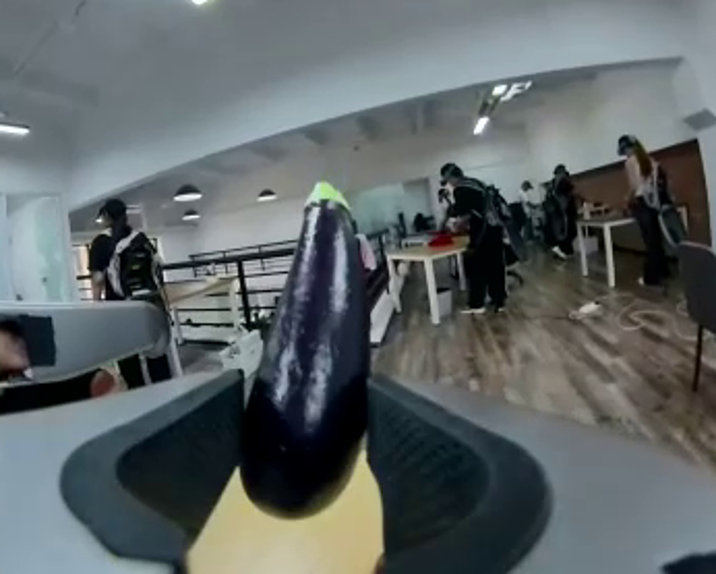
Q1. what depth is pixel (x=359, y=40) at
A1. 2.40m

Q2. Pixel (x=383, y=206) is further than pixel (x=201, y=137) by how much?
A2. 2.70m

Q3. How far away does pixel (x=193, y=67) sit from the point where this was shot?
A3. 2.74m

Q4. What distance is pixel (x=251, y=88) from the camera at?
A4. 2.70m

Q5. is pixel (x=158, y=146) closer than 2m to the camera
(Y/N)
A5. N

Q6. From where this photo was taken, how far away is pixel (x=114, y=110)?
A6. 3.10m

